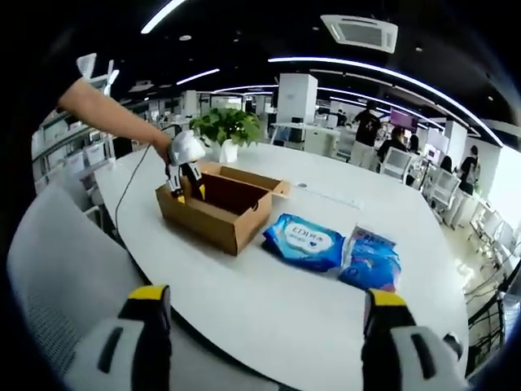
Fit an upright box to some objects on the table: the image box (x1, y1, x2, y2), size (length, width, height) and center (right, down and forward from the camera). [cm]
1. blue plastic package: [263, 213, 345, 272]; [16.8, 11.5, 3.7]; [9.9, 10.8, 35.8] cm

